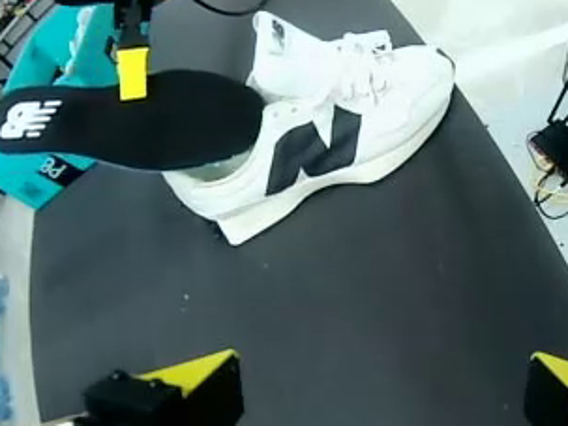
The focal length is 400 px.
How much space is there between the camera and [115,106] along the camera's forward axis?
11.69 inches

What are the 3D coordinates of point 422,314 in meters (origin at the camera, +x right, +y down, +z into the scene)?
(0.112, 0.084, 0.303)

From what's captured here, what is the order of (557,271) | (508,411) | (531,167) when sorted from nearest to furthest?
(508,411) → (557,271) → (531,167)

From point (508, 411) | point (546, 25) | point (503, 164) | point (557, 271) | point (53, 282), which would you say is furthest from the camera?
point (546, 25)

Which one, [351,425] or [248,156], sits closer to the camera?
[351,425]

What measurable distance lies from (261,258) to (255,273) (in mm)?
16

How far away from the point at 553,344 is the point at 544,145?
865 millimetres

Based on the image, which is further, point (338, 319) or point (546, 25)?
point (546, 25)

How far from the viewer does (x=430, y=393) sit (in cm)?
27.5

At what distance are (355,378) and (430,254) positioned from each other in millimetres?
124

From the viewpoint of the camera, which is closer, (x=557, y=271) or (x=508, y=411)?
(x=508, y=411)

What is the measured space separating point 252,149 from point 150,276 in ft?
0.71

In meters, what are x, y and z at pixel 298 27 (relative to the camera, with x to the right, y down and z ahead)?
(0.011, -0.263, 0.522)

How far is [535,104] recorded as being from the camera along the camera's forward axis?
0.98m

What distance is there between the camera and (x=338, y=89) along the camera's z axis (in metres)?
0.32

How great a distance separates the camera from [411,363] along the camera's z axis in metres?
0.29

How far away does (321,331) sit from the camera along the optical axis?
0.34m

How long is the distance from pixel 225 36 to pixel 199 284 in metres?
0.40

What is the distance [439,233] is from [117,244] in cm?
40.2

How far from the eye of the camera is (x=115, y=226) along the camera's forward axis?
51.5 cm

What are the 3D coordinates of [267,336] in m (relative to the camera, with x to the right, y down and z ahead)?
(-0.019, 0.114, 0.356)

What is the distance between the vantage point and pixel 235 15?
24.00 inches

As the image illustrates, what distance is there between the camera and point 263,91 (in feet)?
1.06
